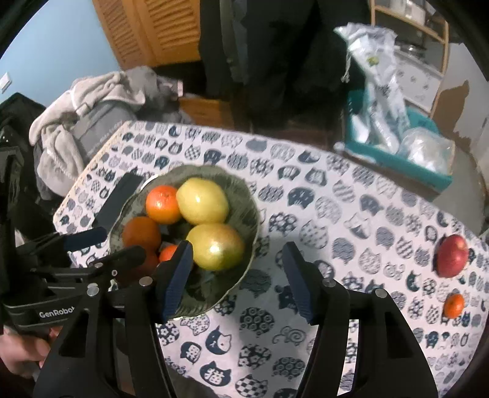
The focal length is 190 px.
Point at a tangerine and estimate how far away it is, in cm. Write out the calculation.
Pixel: (162, 205)
Edge pixels: (158, 185), (165, 224)
Span in pixels = √((165 − 158)² + (224 − 185)²) = 40 px
True span ≈ 6.2 cm
Depth = focal length × true span ÷ span in pixels = 190 × 6.2 ÷ 40 = 29.4 cm
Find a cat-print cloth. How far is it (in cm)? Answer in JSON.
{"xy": [367, 232], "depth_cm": 22.9}
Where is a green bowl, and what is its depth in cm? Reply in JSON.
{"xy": [206, 288], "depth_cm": 23.6}
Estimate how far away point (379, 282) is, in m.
0.192
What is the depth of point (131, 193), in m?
0.356
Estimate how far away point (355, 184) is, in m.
0.262
